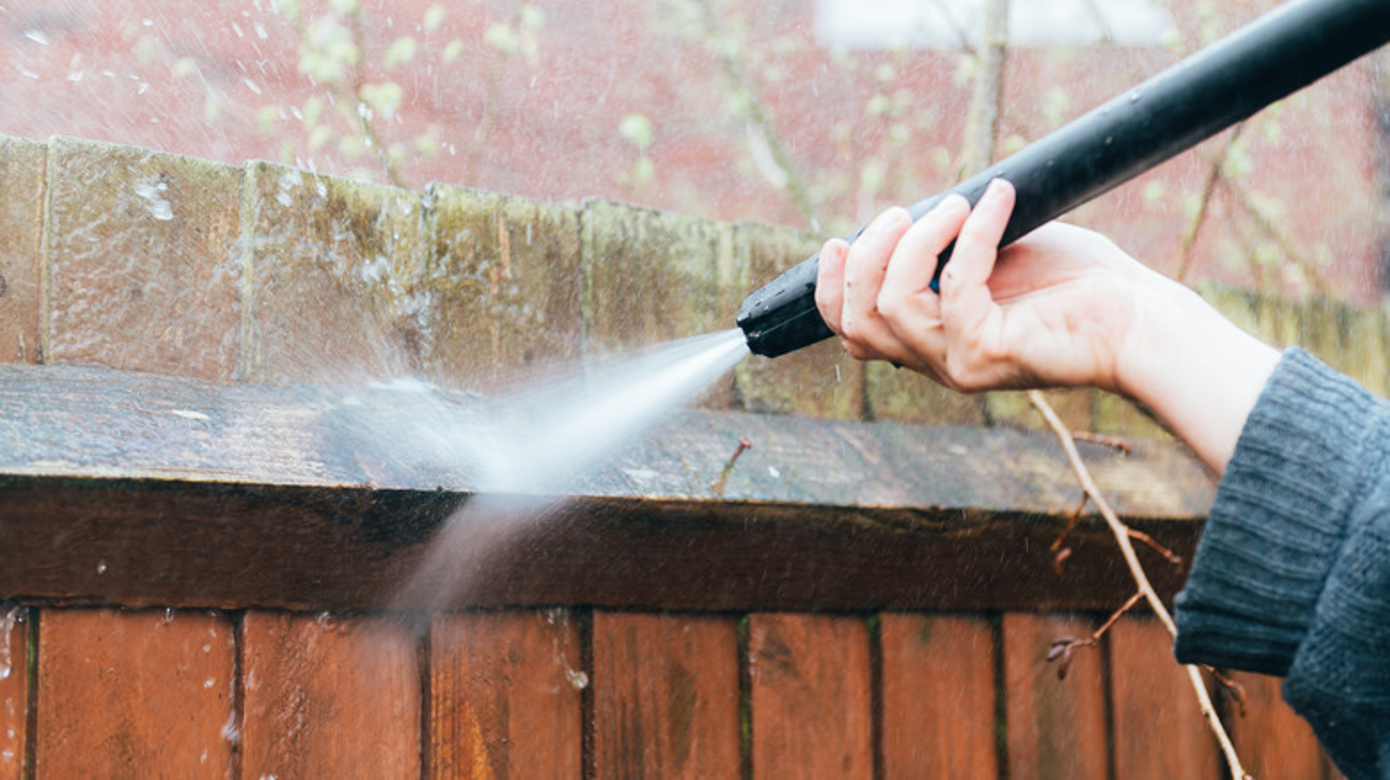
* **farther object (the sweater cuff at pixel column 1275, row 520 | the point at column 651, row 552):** point at column 651, row 552
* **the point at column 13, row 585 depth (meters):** 0.69
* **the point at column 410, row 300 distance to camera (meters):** 0.79
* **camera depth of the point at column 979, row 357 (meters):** 0.75
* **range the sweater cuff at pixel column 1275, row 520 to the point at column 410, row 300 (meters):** 0.35
